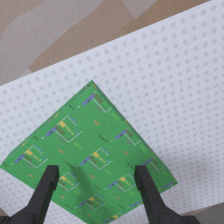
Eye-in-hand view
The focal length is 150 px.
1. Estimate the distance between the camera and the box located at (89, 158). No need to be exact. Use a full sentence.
The camera's distance to the box located at (89, 158) comes out to 17 cm.
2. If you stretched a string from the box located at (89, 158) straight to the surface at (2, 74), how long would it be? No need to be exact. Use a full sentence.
The actual distance between the box located at (89, 158) and the surface at (2, 74) is close to 13 cm.
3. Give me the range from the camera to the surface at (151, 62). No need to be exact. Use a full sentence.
The camera sees the surface at (151, 62) at a depth of 16 cm.
